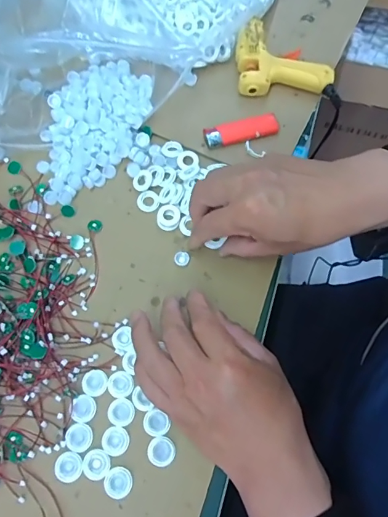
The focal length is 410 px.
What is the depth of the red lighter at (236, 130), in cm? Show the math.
Opposite edges: (204, 140), (278, 122)
Physical size ≈ 8.3 cm
Size in the image = √((278 − 204)² + (140 − 122)²) = 76 px
Distance from the camera = focal length × physical size ÷ size in the image = 410 × 8.3 ÷ 76 = 44.8 cm
